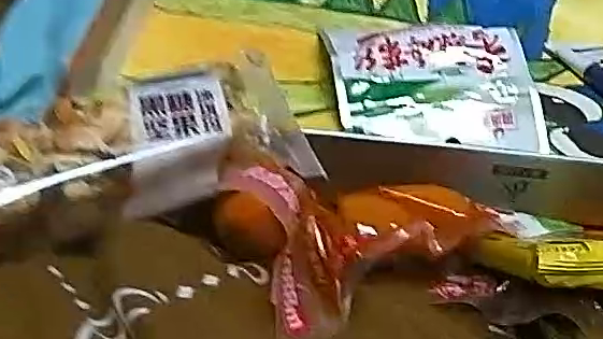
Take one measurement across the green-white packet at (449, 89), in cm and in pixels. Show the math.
Actual span ≈ 9.9 cm
Edge pixels: (334, 89), (535, 89)
Span in the image = 535 − 334 = 201 px
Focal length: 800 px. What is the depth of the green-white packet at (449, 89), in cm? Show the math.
Distance from the camera = focal length × actual span / span in the image = 800 × 9.9 / 201 = 39.4 cm
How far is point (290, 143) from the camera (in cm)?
28.3
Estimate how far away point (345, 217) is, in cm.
26.7
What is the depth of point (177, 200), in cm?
26.5
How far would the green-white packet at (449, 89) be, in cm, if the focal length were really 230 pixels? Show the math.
Distance from the camera = focal length × actual span / span in the image = 230 × 9.9 / 201 = 11.3 cm
